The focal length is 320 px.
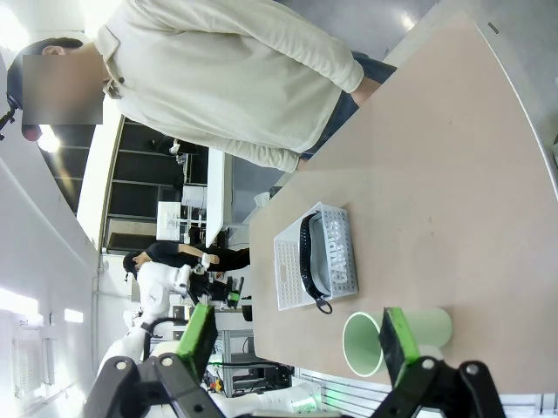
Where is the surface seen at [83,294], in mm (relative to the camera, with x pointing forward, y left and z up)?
(4119, 3016, -1216)

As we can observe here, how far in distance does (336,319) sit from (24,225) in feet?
9.713

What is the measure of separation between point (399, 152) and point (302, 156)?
18.61 inches

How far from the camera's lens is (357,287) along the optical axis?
0.645 m

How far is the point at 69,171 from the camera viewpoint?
488.8cm

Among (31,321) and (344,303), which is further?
(31,321)

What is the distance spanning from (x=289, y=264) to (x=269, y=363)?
6.184 feet

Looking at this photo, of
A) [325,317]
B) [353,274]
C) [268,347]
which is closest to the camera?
[353,274]

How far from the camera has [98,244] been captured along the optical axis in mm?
5060

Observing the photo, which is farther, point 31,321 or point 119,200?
point 119,200

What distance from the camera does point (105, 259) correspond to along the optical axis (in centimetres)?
530.1

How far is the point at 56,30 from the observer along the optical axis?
9.228ft

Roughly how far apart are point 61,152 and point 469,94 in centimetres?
635.8

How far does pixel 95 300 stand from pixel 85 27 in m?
4.445

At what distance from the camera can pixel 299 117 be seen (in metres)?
0.788

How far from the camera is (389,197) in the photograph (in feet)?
1.897

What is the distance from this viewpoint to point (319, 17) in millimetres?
2533

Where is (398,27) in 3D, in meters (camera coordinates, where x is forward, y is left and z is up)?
(1.618, -0.736, 1.169)

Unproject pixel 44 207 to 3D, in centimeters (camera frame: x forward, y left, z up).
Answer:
(271.1, 250.1, 8.8)

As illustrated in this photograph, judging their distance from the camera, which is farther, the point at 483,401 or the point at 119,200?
the point at 119,200

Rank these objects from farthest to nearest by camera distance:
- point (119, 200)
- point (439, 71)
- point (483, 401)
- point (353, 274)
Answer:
point (119, 200) > point (353, 274) > point (439, 71) > point (483, 401)

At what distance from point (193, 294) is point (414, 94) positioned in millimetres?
885

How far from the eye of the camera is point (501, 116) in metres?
0.350
